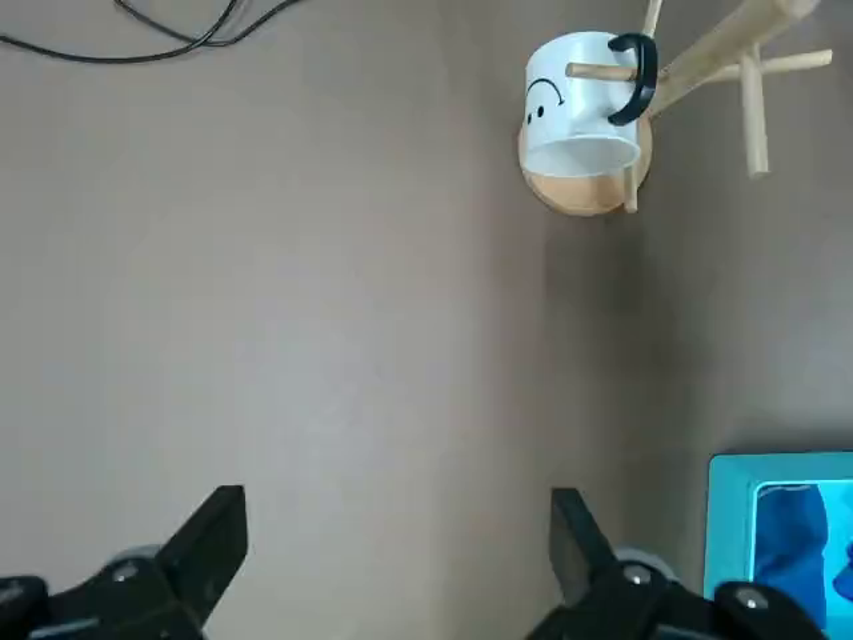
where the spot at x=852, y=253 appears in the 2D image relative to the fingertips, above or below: above
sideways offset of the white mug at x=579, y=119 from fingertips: 11.5 centimetres to the right
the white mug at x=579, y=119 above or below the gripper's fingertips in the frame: above
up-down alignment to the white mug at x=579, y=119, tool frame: 17.4 centimetres up
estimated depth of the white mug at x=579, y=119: 38.0 centimetres
